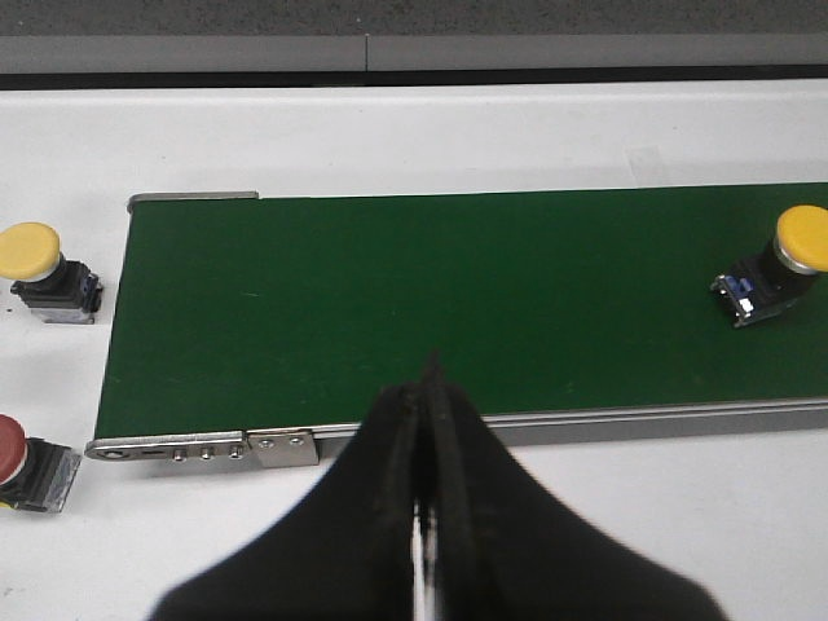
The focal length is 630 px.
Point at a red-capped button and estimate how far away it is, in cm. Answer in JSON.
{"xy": [13, 436], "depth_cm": 31.7}
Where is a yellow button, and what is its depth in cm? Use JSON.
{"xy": [30, 245], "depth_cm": 36.7}
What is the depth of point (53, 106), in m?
0.51
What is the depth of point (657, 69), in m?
0.58
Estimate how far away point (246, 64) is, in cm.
52.8
